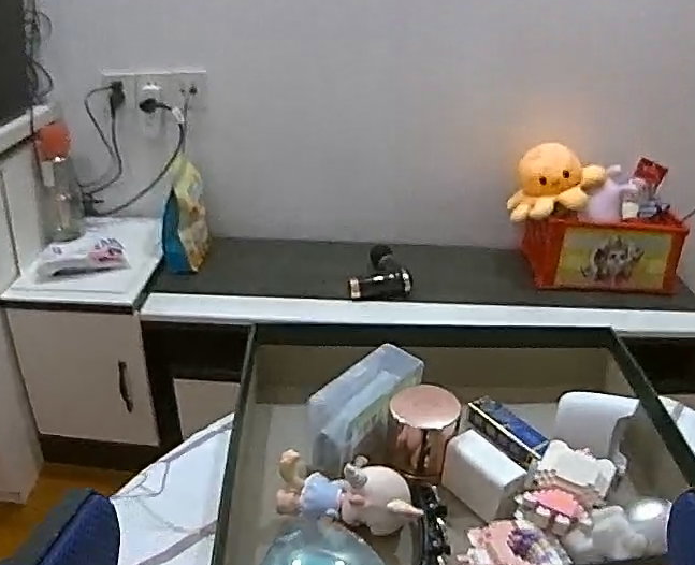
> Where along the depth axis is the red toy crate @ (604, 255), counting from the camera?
around 1.31 metres
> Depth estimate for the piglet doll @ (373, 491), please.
around 0.36 metres
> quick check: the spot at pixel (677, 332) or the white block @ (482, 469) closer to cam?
the white block @ (482, 469)
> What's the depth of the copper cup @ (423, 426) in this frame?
around 0.39 metres
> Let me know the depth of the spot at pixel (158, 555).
around 0.35 metres
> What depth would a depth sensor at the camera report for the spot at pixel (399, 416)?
around 0.40 metres
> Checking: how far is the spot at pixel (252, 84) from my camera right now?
around 1.39 metres
